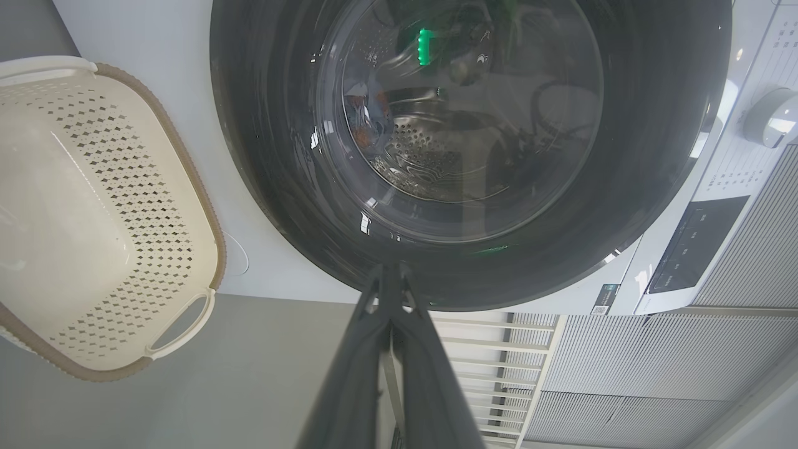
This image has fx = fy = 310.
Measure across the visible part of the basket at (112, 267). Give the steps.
True size ≈ 29.7 cm
Edge pixels: (112, 67), (112, 379)
Apparent size = 379 - 67 = 312 px
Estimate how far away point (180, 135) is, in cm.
38.4
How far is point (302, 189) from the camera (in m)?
0.359
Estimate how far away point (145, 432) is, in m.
0.421
